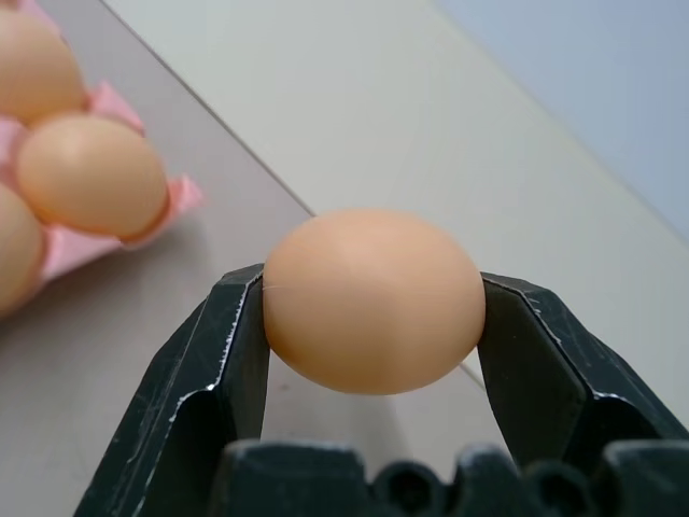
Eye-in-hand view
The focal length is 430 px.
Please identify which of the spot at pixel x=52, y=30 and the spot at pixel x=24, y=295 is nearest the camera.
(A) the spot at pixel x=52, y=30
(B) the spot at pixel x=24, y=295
B
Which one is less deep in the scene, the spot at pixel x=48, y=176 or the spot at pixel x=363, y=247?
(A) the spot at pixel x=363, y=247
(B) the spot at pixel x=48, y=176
A
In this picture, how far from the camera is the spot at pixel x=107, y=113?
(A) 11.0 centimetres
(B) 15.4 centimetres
B
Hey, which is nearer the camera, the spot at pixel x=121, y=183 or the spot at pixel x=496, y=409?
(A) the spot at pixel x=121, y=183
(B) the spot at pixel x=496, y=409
B
